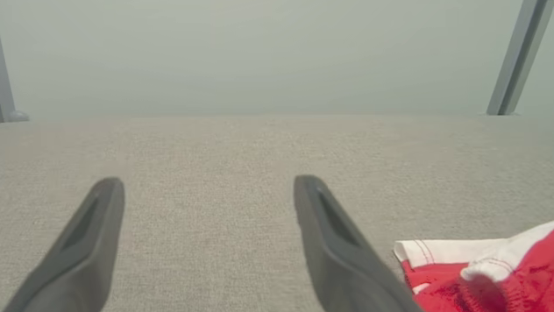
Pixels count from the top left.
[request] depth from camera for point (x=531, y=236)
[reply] 27.3 cm.
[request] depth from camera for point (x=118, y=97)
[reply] 81.0 cm.
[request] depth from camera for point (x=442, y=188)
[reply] 40.1 cm.
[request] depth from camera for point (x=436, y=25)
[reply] 84.5 cm.
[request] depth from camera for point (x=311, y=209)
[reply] 9.5 cm.
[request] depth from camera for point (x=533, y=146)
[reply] 50.2 cm.
